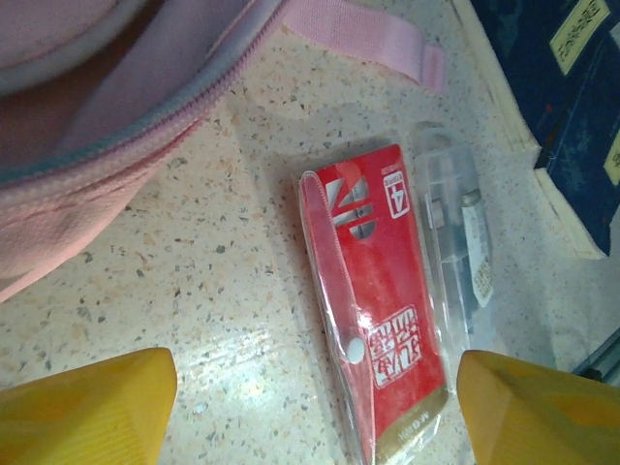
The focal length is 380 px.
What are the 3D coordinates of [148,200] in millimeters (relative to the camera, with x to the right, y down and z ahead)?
(-57, -11, 132)

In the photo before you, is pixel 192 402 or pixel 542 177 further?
pixel 542 177

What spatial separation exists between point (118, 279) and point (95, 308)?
0.46 inches

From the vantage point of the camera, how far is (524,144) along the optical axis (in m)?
0.276

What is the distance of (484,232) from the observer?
0.749 feet

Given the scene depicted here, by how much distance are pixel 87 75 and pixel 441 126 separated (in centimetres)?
18.8

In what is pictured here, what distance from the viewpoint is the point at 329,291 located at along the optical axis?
16.9cm

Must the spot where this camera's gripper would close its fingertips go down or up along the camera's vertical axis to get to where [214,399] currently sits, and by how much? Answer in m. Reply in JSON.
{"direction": "down", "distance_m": 0.033}

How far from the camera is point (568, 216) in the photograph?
33.3 cm

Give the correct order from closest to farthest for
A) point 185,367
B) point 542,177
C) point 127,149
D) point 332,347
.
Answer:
point 127,149 → point 185,367 → point 332,347 → point 542,177

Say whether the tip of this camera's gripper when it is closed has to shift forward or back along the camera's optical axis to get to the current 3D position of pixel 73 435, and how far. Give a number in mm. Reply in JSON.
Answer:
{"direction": "back", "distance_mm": 36}

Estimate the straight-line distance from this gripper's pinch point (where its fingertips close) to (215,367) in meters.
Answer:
0.071

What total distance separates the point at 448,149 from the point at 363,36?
0.261 ft

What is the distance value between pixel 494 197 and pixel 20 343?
27.7 centimetres

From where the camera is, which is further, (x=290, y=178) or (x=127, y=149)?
(x=290, y=178)

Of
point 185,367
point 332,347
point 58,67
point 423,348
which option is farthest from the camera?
point 423,348

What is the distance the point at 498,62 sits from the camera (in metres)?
0.245

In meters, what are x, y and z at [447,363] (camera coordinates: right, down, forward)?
(0.087, 0.084, 0.239)

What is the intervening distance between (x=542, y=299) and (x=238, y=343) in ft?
0.934

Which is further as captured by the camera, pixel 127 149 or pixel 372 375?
pixel 372 375

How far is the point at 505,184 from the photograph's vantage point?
279 mm

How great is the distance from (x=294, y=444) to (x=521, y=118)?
25.3 cm

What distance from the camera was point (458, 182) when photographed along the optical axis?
0.217 metres

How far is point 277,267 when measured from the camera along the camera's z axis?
16.5cm

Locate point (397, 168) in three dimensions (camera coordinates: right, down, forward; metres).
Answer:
(0.046, -0.033, 0.196)

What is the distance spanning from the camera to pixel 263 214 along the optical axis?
160 mm

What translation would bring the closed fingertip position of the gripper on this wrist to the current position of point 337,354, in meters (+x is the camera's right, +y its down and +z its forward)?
(0.012, 0.022, 0.081)
